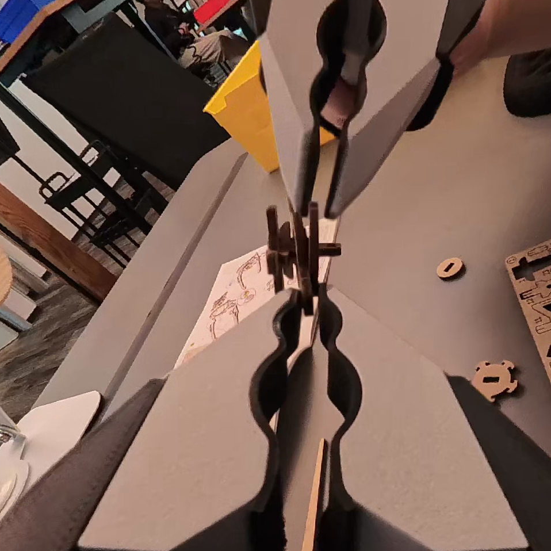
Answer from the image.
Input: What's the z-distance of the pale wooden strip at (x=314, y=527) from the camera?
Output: approximately 7.8 inches
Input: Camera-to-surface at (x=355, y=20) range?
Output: approximately 8.2 inches
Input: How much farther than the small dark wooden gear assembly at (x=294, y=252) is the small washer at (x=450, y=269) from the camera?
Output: approximately 4.7 inches
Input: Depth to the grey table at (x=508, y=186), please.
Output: approximately 11.5 inches
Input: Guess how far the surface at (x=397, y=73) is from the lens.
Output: approximately 6.3 inches
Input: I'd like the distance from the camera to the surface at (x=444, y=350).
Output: approximately 9.1 inches
